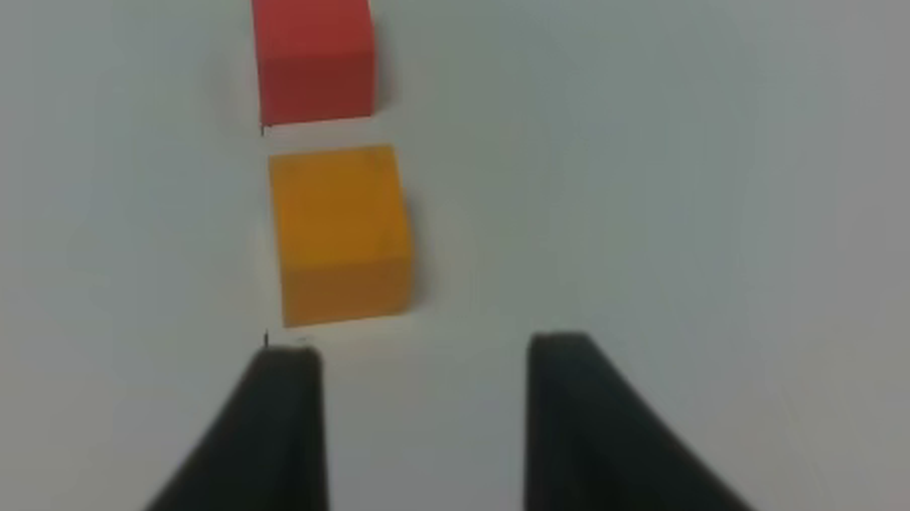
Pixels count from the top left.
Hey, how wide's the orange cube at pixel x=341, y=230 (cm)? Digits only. 4.0
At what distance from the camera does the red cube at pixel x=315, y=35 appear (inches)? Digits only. 15.9
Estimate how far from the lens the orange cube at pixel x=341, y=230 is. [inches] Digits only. 14.2
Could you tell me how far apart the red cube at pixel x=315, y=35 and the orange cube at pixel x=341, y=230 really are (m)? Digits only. 0.074
